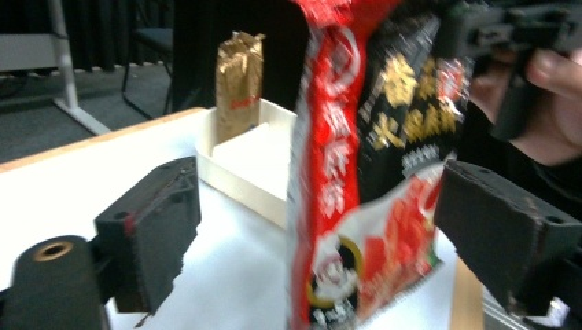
How far into the scene is pixel (463,21), counting from the camera? In inches, please. Round it.
Answer: 6
How far is pixel (240,209) from where the picture was taken? In inches, please. Round it.
Answer: 15
From the camera, how far is pixel (555,62)? In inches, please. Round it.
Answer: 8
